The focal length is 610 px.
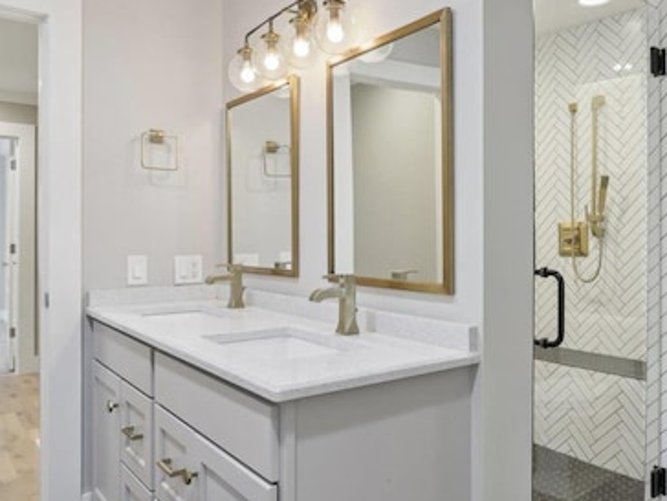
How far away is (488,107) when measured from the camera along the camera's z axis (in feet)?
4.94

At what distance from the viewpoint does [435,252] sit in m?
1.65

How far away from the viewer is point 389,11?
1802mm

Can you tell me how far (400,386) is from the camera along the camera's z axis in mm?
1433

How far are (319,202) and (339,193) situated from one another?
128 millimetres

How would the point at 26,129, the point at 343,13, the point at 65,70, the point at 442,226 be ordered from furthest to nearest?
the point at 26,129
the point at 65,70
the point at 343,13
the point at 442,226

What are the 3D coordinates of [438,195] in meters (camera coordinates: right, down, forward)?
(0.29, -0.15, 1.64)

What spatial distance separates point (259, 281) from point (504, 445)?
4.32 feet

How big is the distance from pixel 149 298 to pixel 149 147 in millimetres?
636

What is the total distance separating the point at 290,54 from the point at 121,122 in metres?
0.83

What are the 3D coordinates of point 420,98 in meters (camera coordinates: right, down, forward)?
(0.25, -0.44, 1.72)

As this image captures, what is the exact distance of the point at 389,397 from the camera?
1.42 meters

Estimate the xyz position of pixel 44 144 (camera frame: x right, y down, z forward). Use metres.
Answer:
(-1.10, -0.41, 2.50)

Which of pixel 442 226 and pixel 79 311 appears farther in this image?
pixel 79 311

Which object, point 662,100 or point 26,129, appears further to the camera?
point 26,129

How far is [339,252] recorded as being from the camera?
2.04 metres

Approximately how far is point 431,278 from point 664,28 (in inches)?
51.5

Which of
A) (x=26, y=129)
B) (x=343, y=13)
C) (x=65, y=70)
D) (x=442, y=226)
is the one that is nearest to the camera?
(x=442, y=226)

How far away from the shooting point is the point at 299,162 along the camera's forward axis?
7.42 feet

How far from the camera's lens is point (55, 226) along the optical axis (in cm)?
249

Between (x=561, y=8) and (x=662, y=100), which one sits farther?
(x=561, y=8)

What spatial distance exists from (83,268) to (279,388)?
5.23 feet

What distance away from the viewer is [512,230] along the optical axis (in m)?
1.56
